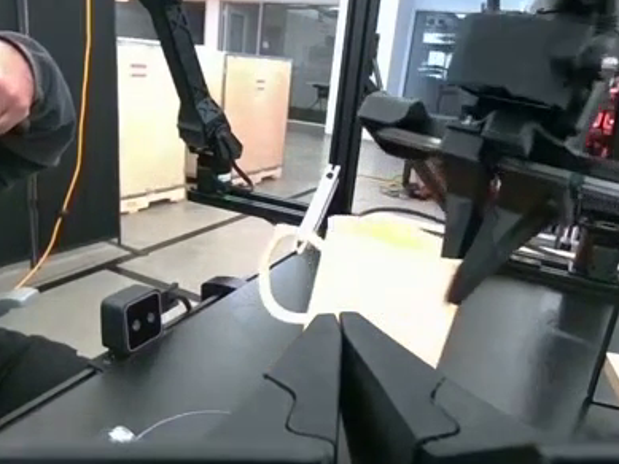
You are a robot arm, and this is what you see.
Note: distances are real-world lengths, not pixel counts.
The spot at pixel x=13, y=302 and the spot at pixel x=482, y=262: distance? about 96 cm
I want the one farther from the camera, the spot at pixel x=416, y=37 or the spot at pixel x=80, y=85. the spot at pixel x=416, y=37
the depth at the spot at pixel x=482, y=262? about 28 cm
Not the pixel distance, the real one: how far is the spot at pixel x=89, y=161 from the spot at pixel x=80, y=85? about 42 cm
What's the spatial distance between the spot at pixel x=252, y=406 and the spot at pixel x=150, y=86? about 359 cm
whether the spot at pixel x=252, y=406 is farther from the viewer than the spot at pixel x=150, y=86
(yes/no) no
